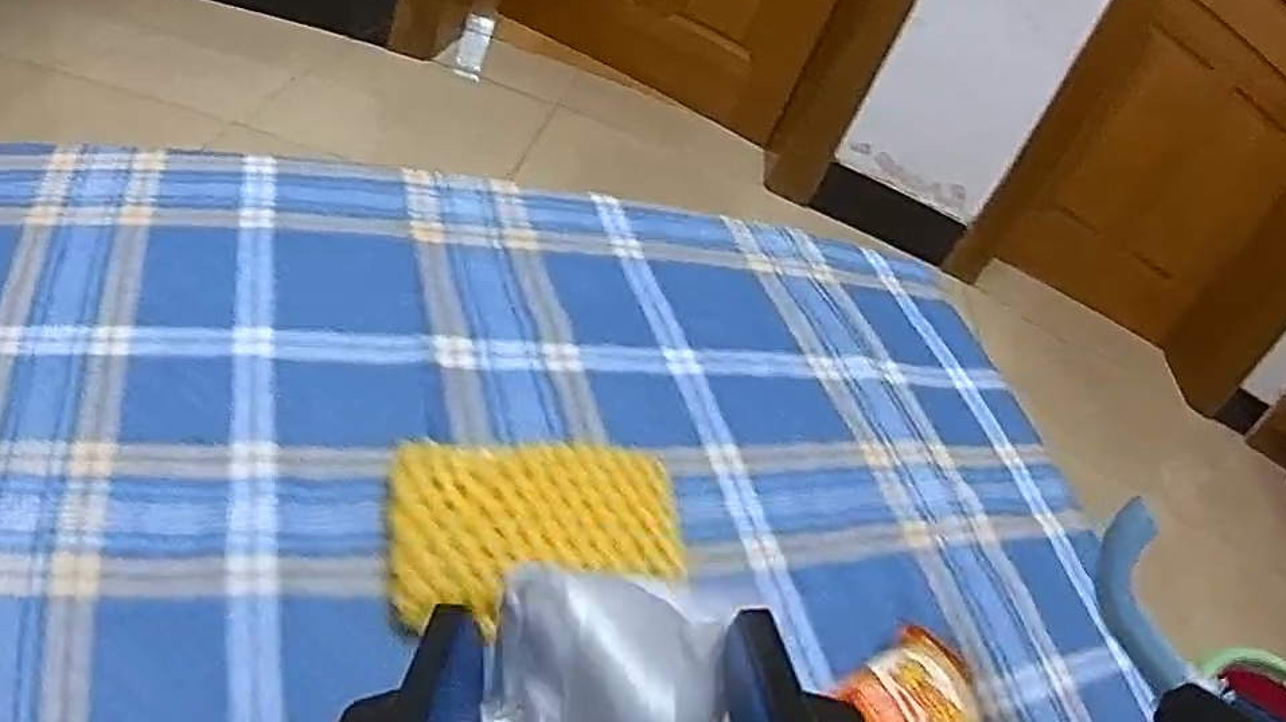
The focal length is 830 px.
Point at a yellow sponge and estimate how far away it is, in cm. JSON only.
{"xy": [589, 507], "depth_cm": 22.3}
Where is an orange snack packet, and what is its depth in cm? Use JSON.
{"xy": [918, 702], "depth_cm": 20.5}
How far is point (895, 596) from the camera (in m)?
0.259
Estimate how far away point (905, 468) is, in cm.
30.6
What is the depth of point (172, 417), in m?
0.215
